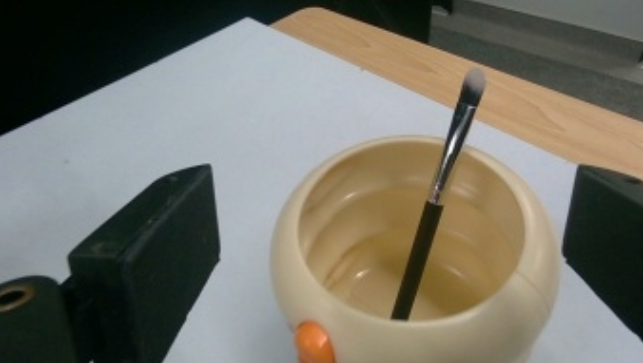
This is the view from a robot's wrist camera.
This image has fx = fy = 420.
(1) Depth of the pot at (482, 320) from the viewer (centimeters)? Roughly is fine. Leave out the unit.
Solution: 12
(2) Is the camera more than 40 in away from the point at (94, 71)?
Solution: No
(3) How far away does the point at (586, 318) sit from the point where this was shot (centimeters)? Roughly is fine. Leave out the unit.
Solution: 20
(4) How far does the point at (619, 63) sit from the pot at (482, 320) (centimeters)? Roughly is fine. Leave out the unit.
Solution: 162
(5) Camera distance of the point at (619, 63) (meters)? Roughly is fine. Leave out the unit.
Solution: 1.33
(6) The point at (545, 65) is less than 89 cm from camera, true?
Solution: No
